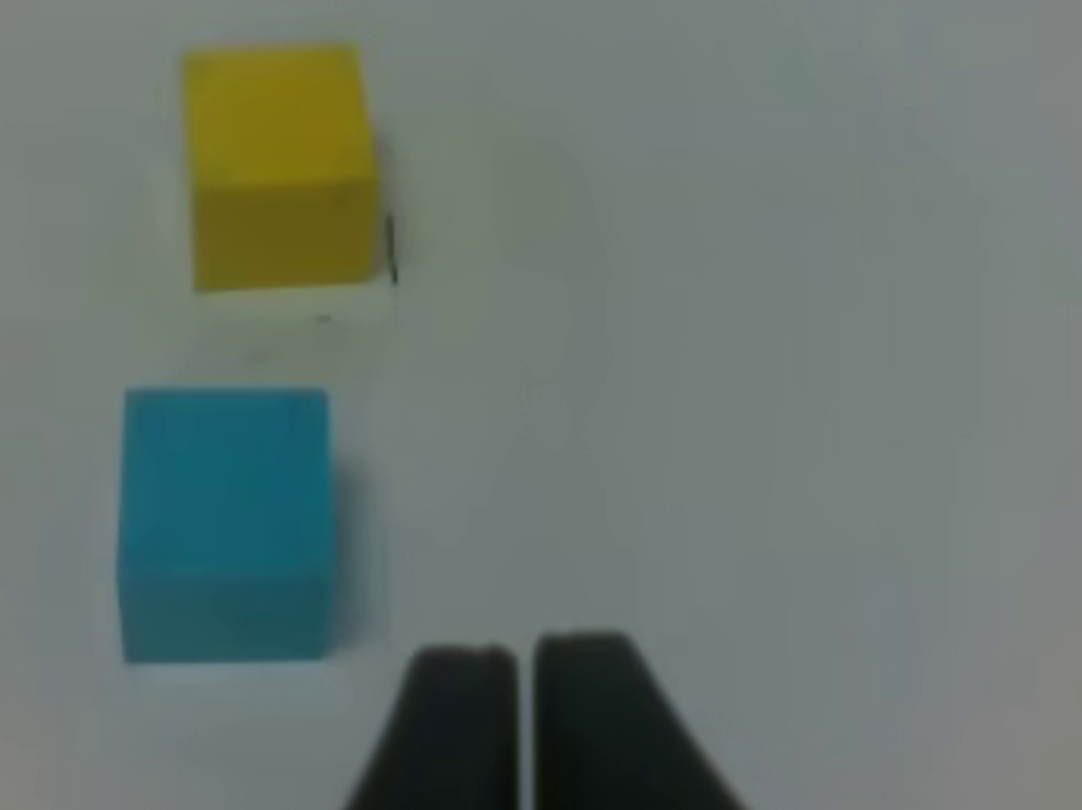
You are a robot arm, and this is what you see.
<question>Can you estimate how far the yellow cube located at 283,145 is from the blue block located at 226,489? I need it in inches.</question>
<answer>3.3</answer>
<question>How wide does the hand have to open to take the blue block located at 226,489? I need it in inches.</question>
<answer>1.6</answer>
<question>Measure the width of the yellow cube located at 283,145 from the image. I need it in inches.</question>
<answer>1.6</answer>
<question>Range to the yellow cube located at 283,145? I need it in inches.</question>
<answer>15.9</answer>
